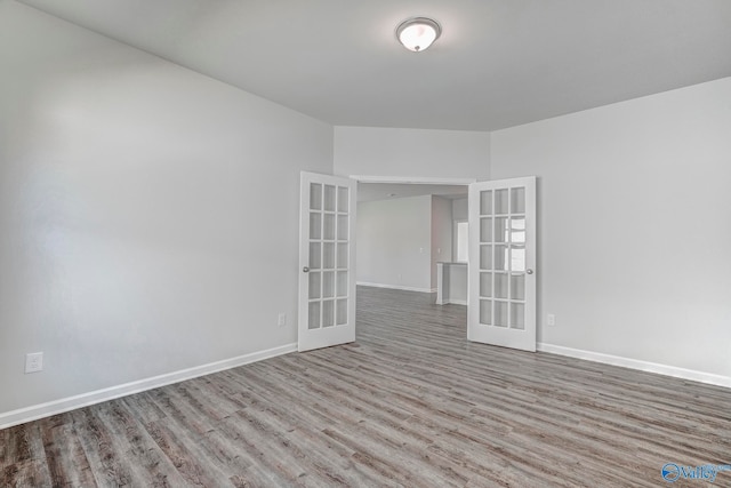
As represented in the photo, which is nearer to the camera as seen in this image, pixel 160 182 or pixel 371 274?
pixel 160 182

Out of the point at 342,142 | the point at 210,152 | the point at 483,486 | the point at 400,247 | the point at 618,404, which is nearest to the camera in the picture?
the point at 483,486

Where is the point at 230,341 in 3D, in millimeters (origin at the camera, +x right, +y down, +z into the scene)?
(-1309, 939, 3449)

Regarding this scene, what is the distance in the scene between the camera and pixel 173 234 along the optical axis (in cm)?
304

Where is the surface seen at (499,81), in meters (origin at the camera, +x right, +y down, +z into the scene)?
(1.21, -1.46, 3.21)

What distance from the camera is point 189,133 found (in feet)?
10.3

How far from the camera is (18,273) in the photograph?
2.31 m

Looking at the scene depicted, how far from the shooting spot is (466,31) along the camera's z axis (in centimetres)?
246

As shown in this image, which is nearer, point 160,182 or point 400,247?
point 160,182

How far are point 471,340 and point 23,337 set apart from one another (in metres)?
4.23

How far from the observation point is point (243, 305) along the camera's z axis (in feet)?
11.6

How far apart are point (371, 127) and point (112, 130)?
108 inches

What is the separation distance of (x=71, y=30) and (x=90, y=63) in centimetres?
22

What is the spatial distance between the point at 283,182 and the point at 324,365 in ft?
6.51

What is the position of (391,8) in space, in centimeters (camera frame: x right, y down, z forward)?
(16, -148, 224)

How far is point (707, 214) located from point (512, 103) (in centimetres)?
202

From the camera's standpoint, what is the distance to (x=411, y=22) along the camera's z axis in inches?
92.6

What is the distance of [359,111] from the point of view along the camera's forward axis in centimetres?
396

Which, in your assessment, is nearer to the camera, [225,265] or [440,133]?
[225,265]

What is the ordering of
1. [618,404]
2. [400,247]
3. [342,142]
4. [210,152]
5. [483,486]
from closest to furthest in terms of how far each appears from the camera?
[483,486]
[618,404]
[210,152]
[342,142]
[400,247]

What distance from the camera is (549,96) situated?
11.5 feet

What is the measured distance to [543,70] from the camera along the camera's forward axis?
118 inches

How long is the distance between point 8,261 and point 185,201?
1198mm
